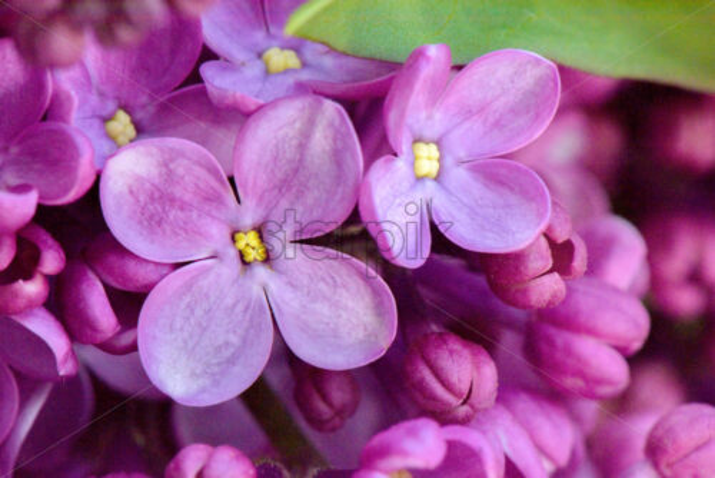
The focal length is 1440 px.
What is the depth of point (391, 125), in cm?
8.2
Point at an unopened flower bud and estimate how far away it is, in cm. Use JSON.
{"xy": [588, 338], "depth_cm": 8.8}
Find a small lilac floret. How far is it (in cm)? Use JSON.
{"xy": [249, 251], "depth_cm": 8.8}
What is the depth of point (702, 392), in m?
0.10
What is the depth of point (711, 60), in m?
0.09
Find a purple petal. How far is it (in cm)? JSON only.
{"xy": [205, 332], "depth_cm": 8.4}
